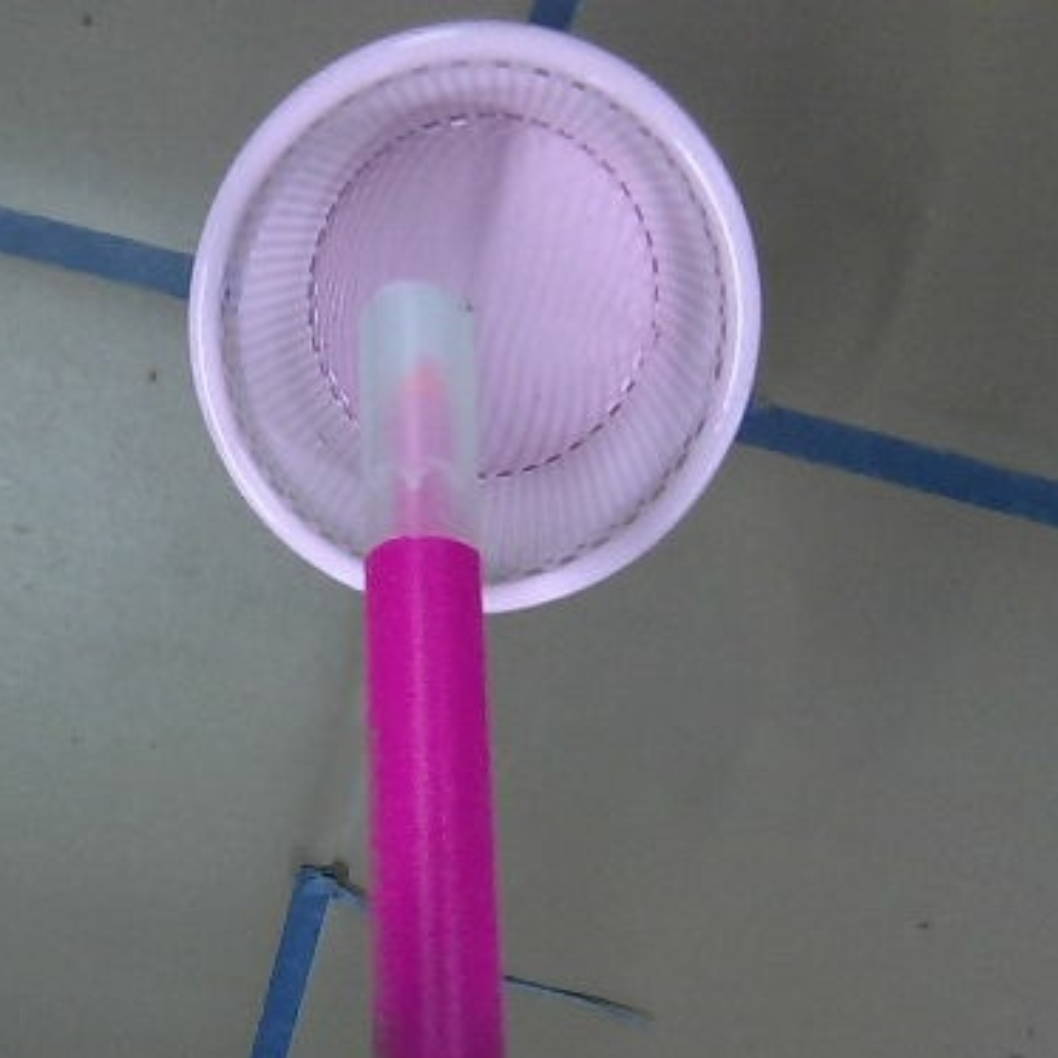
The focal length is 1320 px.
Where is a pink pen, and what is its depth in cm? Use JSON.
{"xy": [424, 568], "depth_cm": 16.6}
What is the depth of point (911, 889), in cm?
33.3
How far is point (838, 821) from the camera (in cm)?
32.9
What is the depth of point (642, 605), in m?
0.317
